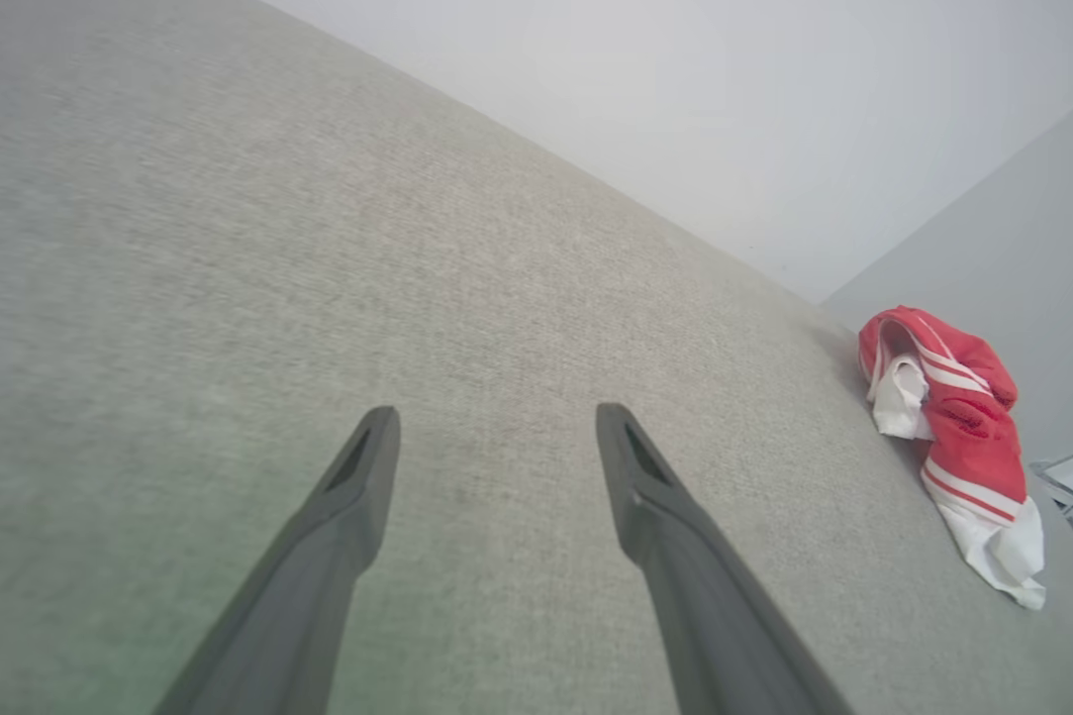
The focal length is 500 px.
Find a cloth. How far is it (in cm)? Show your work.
Location: (935, 373)
Endpoints: (885, 312), (1043, 554)
Size in pixels = sqrt((1043 - 885)**2 + (554 - 312)**2) = 289 px
True size ~ 17.3 cm
Distance from the camera = focal length * true size / size in pixels = 500 * 17.3 / 289 = 29.9 cm
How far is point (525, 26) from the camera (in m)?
0.47
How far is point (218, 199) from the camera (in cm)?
18.6
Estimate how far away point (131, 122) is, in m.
0.19
